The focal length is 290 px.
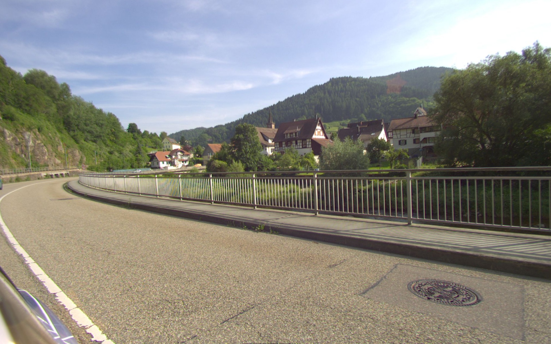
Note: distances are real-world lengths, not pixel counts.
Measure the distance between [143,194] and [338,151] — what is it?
26.6m

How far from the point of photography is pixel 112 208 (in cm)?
1287

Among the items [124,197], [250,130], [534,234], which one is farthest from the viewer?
[250,130]

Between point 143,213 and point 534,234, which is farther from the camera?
point 143,213

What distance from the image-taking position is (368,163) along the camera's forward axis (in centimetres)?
3995

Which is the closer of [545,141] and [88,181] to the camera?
[88,181]

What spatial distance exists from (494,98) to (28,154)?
4055 inches

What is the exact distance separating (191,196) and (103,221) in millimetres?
3603

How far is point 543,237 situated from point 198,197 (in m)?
10.2

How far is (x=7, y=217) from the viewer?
10390 millimetres

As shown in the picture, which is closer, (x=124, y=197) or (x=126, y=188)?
(x=124, y=197)

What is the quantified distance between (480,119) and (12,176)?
76.5 meters

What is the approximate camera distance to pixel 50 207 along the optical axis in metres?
13.5

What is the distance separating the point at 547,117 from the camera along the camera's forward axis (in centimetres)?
2864

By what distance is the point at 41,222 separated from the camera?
29.9 feet

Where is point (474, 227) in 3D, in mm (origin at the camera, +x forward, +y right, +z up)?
(5560, 3949, -1063)

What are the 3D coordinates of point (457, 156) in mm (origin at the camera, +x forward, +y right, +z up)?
(39875, 25930, 1975)

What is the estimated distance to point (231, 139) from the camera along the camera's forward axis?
65.9m

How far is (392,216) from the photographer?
6461mm

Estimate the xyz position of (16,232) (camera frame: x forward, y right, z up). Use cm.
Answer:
(771, -686, -160)

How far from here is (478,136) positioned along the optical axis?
37574 millimetres

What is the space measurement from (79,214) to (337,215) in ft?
31.8

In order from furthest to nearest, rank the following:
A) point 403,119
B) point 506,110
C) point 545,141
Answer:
point 403,119 → point 545,141 → point 506,110
